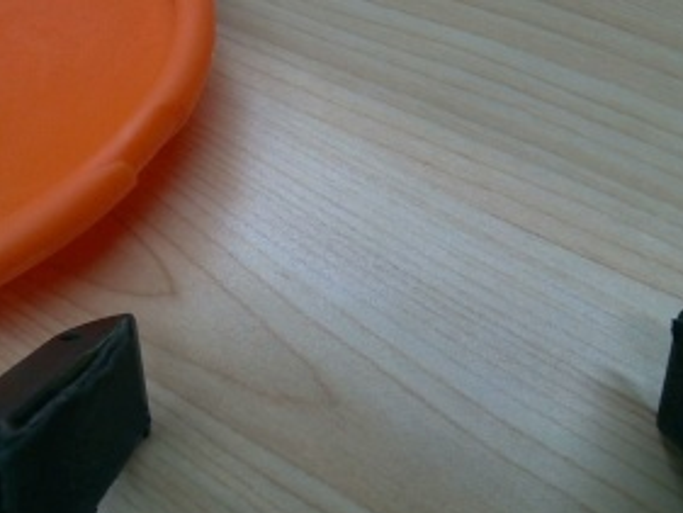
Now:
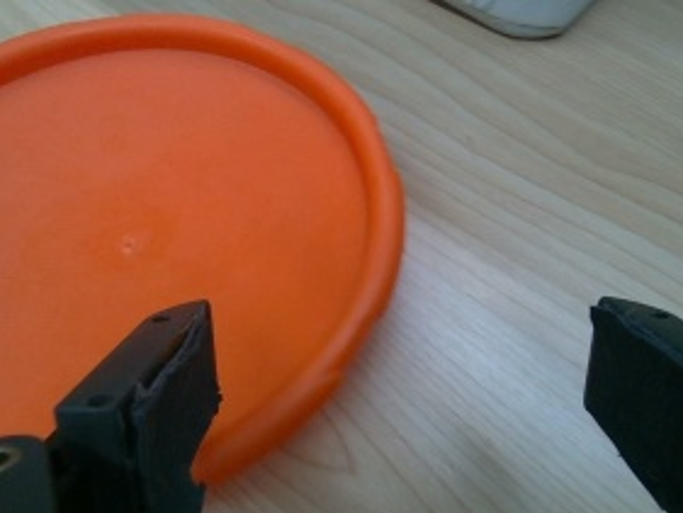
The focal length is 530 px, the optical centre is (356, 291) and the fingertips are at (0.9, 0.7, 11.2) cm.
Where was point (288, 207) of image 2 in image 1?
[96, 43]
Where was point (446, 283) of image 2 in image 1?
[282, 105]
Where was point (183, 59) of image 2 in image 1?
out of view
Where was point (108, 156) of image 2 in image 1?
out of view
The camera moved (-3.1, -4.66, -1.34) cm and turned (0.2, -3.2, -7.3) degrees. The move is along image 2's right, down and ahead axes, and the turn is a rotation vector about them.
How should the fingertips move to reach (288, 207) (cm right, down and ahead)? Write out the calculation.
Same point in image 1: (96, 43)
Lens distortion: small
Without the rotation = (96, 43) rotated by (-0.2, 3.2, 7.3) degrees = (164, 23)
Parallax in y = 23 - 207 = -184 px
Pixels from centre = 23 - 291 = -268 px
Depth = (focal length * move down - pixels from centre * move ahead) / parallax = (530 * (-4.66) - (-268) * (-1.34)) / (-184) = (-2469.8 - 359.12) / (-184) = -2828.92 / (-184) = 15.4 cm
Right of the camera = (x - centre x) * depth / focal length = (288 - 356) * 15.4 / 530 = -2.0 cm
Down from the camera = (y - centre y) * depth / focal length = (207 - 291) * 15.4 / 530 = -2.4 cm
Offset = (right, down, depth) - fingertips = (-2.0, -2.4, 15.4) - (0.9, 0.7, 11.2) = (-2.9, -3.1, 4.2) cm
Between the fingers? no
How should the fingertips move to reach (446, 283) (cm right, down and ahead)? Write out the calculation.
Same point in image 1: (282, 105)
Lens distortion: small
Without the rotation = (282, 105) rotated by (-0.2, 3.2, 7.3) degrees = (336, 102)
Parallax in y = 102 - 283 = -181 px
Pixels from centre = 102 - 291 = -189 px
Depth = (focal length * move down - pixels from centre * move ahead) / parallax = (530 * (-4.66) - (-189) * (-1.34)) / (-181) = (-2469.8 - 253.26) / (-181) = -2723.06 / (-181) = 15.0 cm
Right of the camera = (x - centre x) * depth / focal length = (446 - 356) * 15.0 / 530 = 2.5 cm
Down from the camera = (y - centre y) * depth / focal length = (283 - 291) * 15.0 / 530 = -0.2 cm
Offset = (right, down, depth) - fingertips = (2.5, -0.2, 15.0) - (0.9, 0.7, 11.2) = (1.6, -0.9, 3.8) cm
Between the fingers? no
